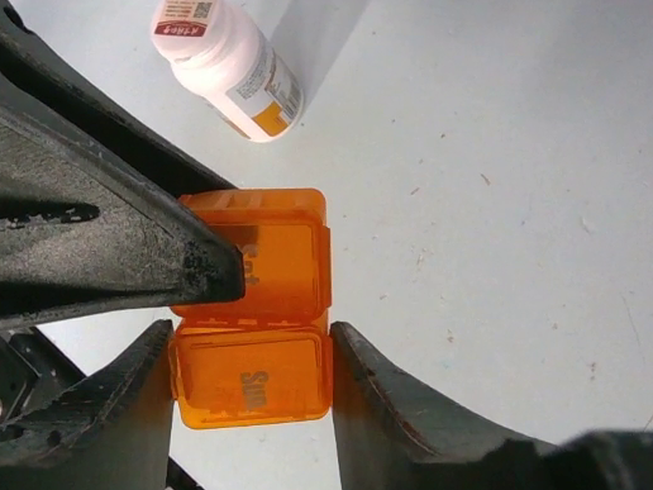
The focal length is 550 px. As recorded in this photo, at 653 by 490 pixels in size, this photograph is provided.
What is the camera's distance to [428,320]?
11.95 inches

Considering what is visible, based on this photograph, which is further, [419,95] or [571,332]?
[419,95]

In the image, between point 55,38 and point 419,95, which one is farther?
point 55,38

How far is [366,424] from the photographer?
0.322ft

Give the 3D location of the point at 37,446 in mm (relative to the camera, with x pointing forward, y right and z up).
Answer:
(62, -36, -25)

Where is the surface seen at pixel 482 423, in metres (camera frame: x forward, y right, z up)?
(0.084, 0.023, -0.027)

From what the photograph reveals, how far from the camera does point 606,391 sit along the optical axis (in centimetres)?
27.4

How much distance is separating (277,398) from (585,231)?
0.713 feet

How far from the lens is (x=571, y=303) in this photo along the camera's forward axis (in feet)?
0.938

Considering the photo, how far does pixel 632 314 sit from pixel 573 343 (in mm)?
29

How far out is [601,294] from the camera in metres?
0.283

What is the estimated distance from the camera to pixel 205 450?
326mm

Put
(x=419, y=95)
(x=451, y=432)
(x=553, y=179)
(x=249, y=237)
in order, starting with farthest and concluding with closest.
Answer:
(x=419, y=95) → (x=553, y=179) → (x=249, y=237) → (x=451, y=432)

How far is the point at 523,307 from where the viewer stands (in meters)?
0.292

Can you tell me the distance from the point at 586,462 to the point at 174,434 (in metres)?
0.332

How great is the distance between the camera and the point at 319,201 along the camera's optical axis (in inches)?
5.07

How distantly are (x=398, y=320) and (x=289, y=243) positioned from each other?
0.196 meters

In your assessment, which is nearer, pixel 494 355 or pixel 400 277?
pixel 494 355

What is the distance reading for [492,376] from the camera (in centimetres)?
28.9

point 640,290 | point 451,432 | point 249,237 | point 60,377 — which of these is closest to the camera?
point 451,432

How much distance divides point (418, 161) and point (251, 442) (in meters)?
0.192

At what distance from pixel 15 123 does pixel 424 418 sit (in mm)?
94

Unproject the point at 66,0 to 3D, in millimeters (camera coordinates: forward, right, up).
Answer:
(434, -215, 203)
